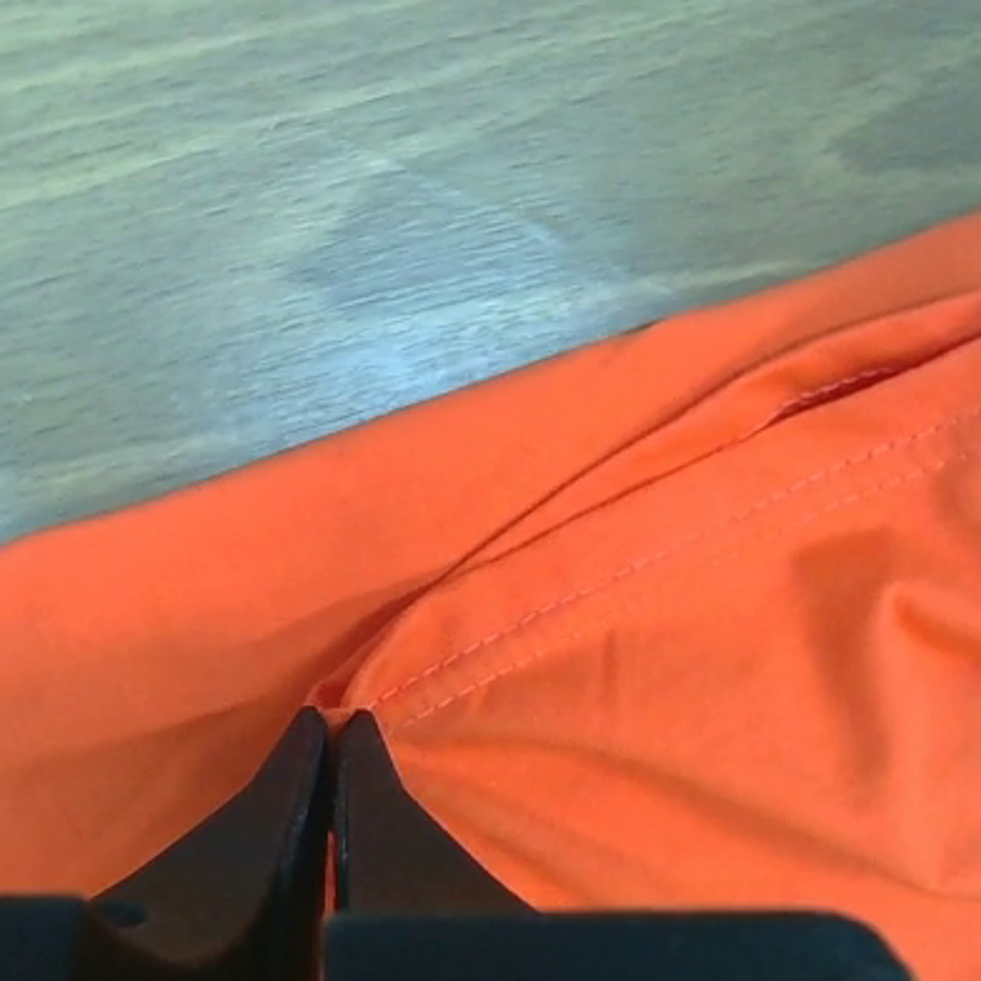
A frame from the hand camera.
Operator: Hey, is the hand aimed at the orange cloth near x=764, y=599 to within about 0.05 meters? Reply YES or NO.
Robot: NO.
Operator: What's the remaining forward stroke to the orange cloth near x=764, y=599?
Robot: 31 millimeters from the fingertips.
